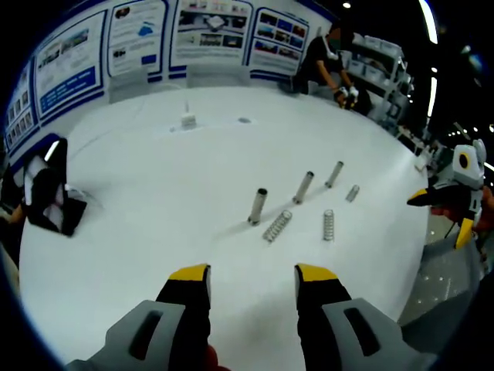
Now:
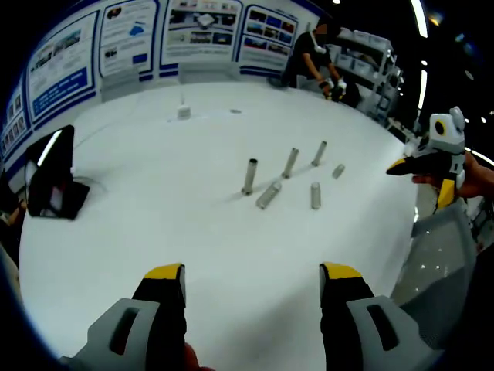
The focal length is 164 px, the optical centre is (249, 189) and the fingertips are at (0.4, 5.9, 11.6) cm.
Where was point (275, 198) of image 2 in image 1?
[284, 228]
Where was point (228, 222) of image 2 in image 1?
[231, 257]
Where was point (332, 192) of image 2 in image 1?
[346, 218]
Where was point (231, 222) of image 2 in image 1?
[234, 257]
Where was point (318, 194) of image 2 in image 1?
[331, 223]
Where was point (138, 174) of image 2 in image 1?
[136, 192]
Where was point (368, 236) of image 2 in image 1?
[380, 268]
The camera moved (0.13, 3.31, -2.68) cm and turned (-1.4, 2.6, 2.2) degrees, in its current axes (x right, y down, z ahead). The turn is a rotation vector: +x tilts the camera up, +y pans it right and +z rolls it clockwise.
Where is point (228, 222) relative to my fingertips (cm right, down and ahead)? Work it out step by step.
Match in image 1: (231, 257)
Lens distortion: too large to triangulate
Depth ≈ 20.4 cm
Right of the camera = (x - centre x) × depth / focal length = (228 - 249) × 20.4 / 164 = -2.6 cm
Down from the camera = (y - centre y) × depth / focal length = (222 - 189) × 20.4 / 164 = 4.1 cm
Offset = (right, down, depth) - fingertips = (-2.6, 4.1, 20.4) - (0.4, 5.9, 11.6) = (-3.0, -1.8, 8.8) cm
Would the fingertips close on that exact spot? no
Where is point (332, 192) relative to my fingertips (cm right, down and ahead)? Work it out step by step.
Match in image 1: (346, 218)
Lens distortion: too large to triangulate
Depth ≈ 27.9 cm
Right of the camera ≈ 15.4 cm
Down from the camera ≈ 0.5 cm
Offset = (right, down, depth) - fingertips = (15.4, 0.5, 27.9) - (0.4, 5.9, 11.6) = (15.0, -5.4, 16.3) cm
Would the fingertips close on that exact spot? no
